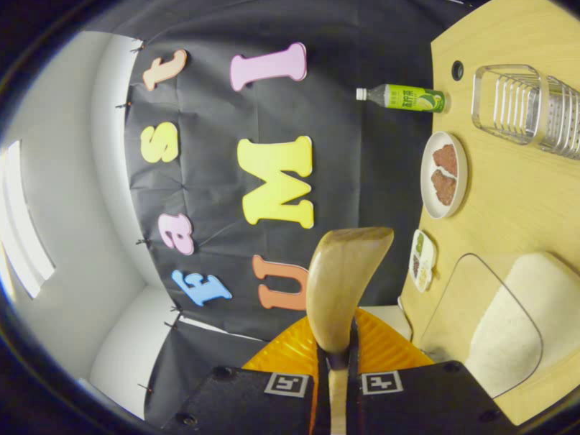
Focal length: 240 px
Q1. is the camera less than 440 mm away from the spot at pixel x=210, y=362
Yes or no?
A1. no

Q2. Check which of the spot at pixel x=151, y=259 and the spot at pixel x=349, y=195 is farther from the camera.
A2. the spot at pixel x=151, y=259

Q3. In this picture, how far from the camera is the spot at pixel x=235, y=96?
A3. approx. 764 mm

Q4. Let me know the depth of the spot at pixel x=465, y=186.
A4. approx. 346 mm

